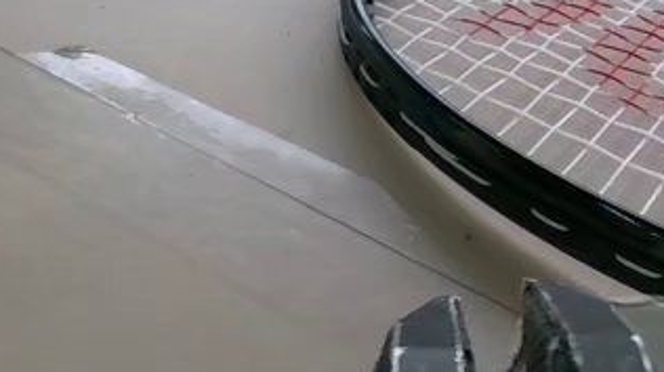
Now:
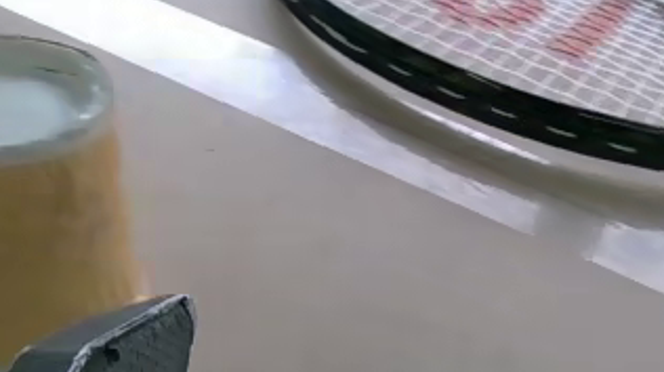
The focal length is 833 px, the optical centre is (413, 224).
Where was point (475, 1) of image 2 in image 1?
[653, 66]
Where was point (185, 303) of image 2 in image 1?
on the gripper
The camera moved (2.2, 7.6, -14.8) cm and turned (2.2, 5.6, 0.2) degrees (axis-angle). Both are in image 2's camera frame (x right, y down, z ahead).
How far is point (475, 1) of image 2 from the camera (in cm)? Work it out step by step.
Match in image 1: (653, 66)
Lens distortion: small
With the camera's turn undone = (653, 66) rotated by (-2.2, -5.6, -0.2) degrees = (565, 101)
Parallax in y = 101 - 1 = 100 px
Pixels from centre = 101 - 224 = -123 px
Depth = (focal length * move down - pixels from centre * move ahead) / parallax = (833 * 7.6 - (-123) * (-14.8)) / 100 = (6330.8 - 1820.4) / 100 = 4510.4 / 100 = 45.1 cm
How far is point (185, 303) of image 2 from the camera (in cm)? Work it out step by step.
Match in image 1: it moves with the camera, so can't triangulate
Depth ≈ 10.1 cm
